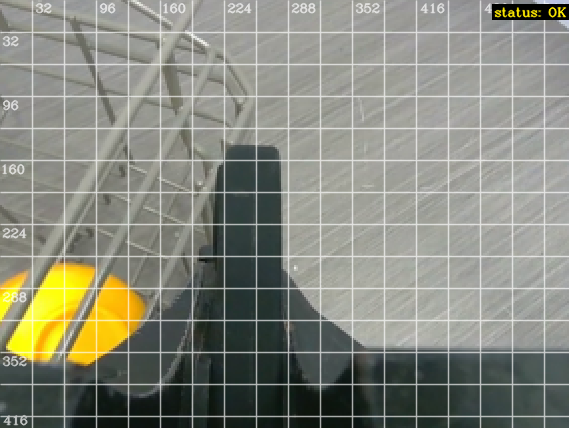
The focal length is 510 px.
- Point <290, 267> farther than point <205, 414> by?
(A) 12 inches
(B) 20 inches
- A
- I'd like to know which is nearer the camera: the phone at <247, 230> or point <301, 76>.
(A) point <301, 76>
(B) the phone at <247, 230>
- B
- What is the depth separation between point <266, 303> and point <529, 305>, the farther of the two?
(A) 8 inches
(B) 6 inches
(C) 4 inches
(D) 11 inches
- D
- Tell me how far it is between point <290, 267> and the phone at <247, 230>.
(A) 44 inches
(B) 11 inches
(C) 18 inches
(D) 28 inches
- B
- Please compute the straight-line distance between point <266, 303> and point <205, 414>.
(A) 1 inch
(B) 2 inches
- A
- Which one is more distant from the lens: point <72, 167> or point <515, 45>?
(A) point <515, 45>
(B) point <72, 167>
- A
